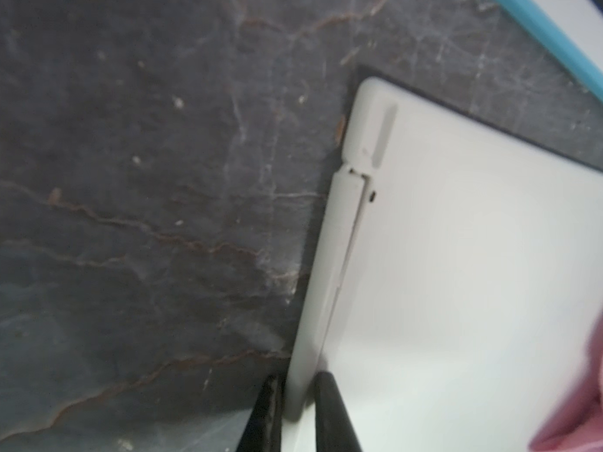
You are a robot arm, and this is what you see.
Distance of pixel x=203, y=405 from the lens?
8.6 centimetres
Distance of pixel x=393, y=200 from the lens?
8.0 centimetres
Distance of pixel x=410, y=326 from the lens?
9.6 centimetres
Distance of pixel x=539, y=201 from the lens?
9.5 centimetres
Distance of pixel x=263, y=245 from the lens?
7.5 centimetres
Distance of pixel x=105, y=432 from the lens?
7.9 centimetres
